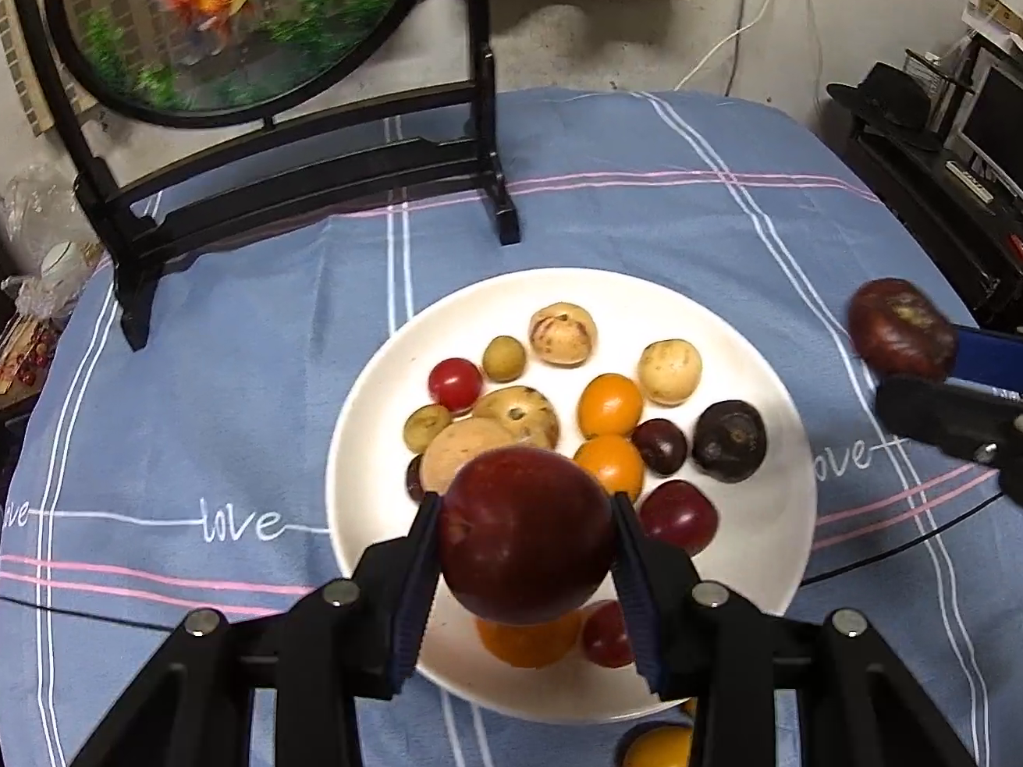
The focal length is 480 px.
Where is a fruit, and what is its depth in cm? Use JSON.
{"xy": [525, 538], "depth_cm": 9.1}
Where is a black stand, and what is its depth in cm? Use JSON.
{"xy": [140, 246], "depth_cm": 31.7}
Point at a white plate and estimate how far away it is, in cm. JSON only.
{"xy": [759, 552], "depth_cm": 21.5}
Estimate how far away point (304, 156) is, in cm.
44.0
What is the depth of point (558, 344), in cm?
26.8
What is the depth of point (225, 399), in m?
0.279
